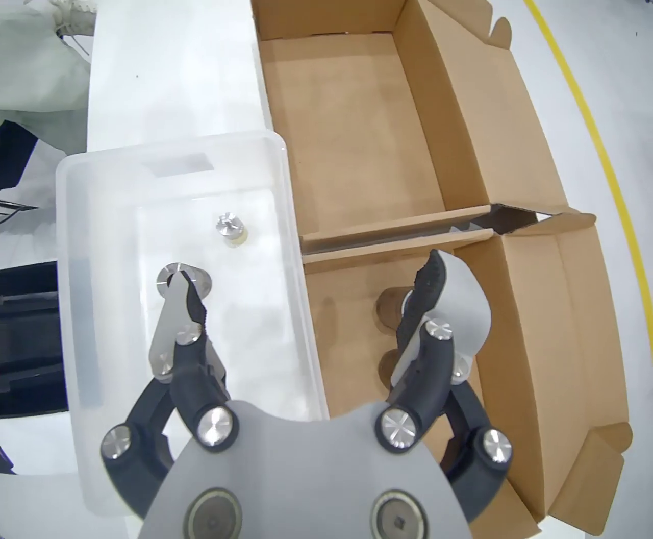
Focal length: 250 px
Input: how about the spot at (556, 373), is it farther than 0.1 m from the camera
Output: Yes.
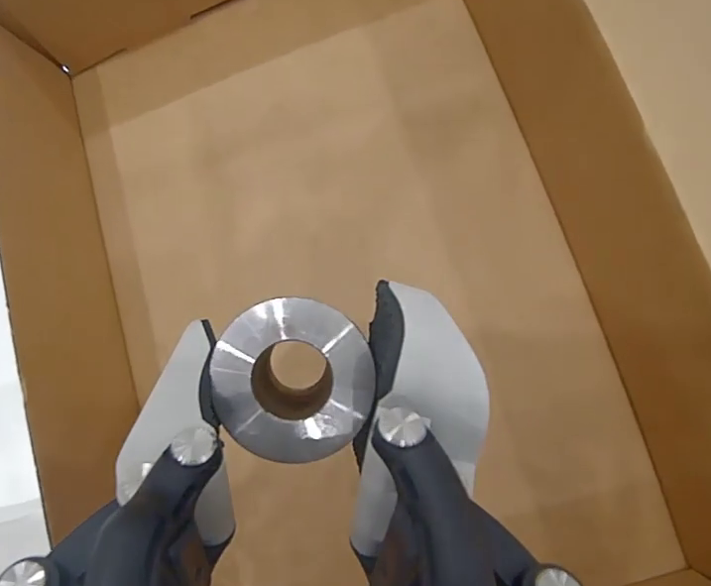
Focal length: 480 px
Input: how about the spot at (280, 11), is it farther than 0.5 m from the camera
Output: No.
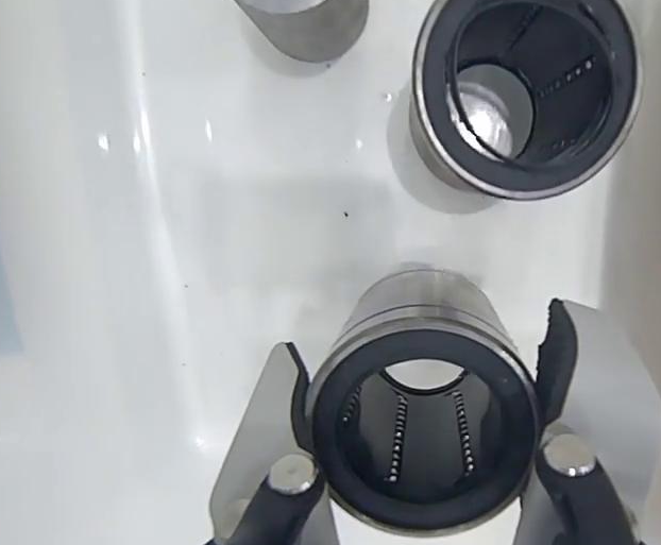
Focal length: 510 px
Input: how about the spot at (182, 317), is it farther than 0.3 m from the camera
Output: No.
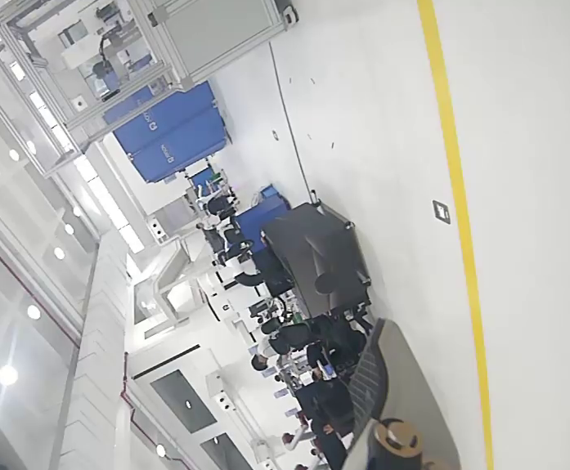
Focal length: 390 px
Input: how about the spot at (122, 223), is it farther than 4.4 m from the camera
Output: Yes.
